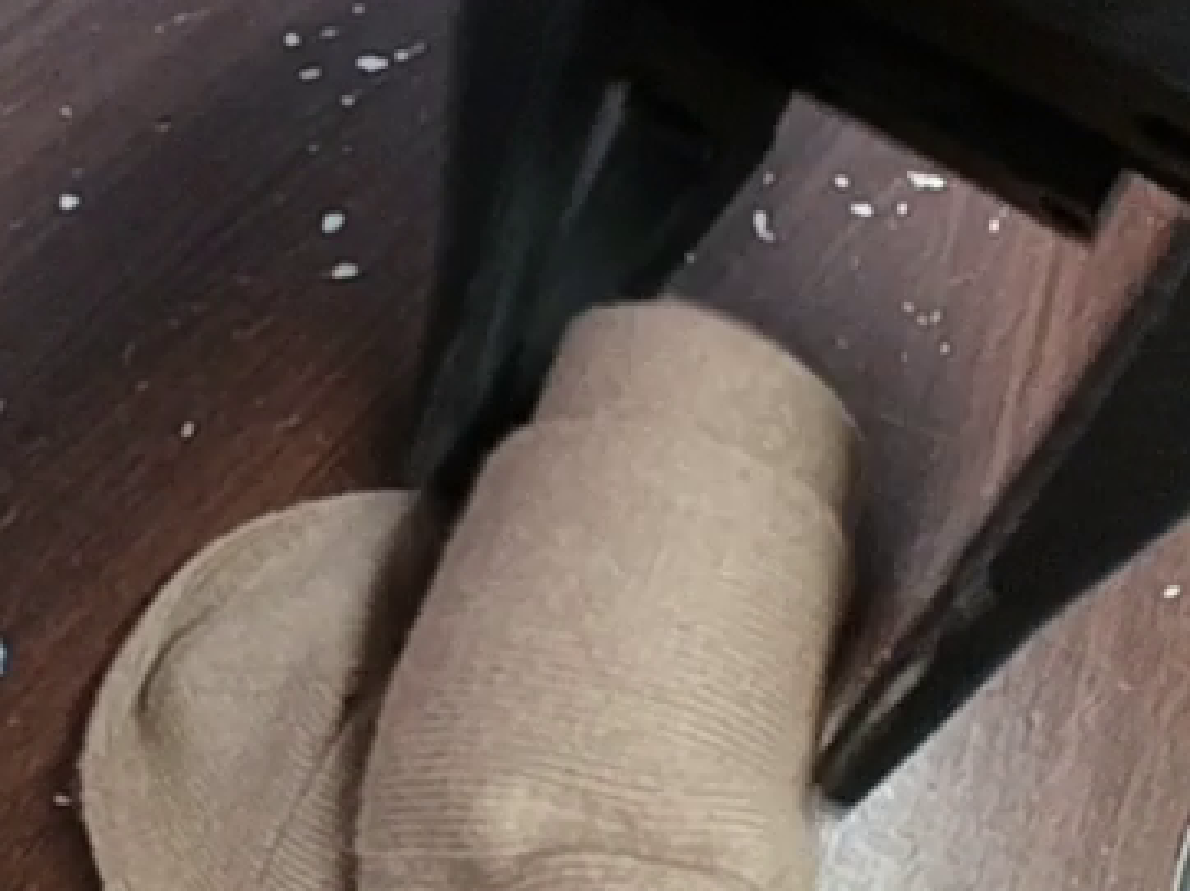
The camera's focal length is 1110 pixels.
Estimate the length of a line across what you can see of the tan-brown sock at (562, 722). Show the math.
Physical size ≈ 3.9 cm
Endpoints: (386, 702), (810, 751)
Apparent size = √((810 − 386)² + (751 − 702)²) = 427 px
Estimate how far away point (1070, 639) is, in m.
0.163
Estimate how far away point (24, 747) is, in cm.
11.0
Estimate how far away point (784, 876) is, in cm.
8.9
